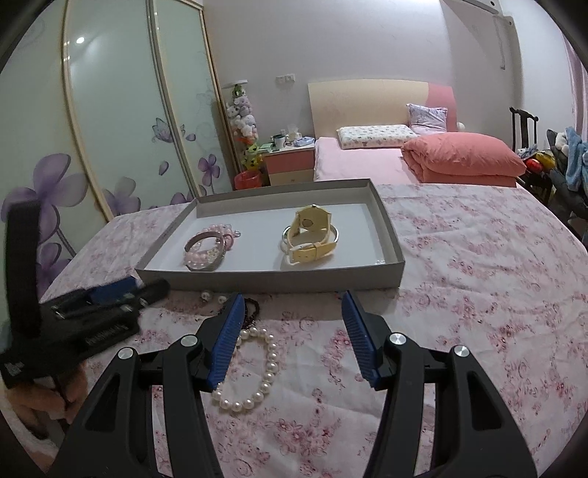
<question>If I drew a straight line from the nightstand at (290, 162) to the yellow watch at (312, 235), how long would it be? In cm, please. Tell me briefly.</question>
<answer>My estimate is 173.8 centimetres.</answer>
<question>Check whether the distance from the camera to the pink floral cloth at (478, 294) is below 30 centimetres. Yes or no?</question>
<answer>yes</answer>
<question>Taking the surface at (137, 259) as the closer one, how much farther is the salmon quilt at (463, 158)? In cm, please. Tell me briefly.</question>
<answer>The salmon quilt at (463, 158) is 50.4 centimetres farther back.</answer>
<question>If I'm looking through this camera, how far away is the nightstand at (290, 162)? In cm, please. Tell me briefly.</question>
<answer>The depth is 189.6 centimetres.</answer>
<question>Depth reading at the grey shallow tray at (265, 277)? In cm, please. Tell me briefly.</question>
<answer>Somewhere near 21.3 centimetres.</answer>
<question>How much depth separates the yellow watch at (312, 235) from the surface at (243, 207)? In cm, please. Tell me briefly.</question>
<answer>Just about 10.3 centimetres.</answer>
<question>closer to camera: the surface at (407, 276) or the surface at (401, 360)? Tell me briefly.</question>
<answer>I'd say the surface at (401, 360).</answer>
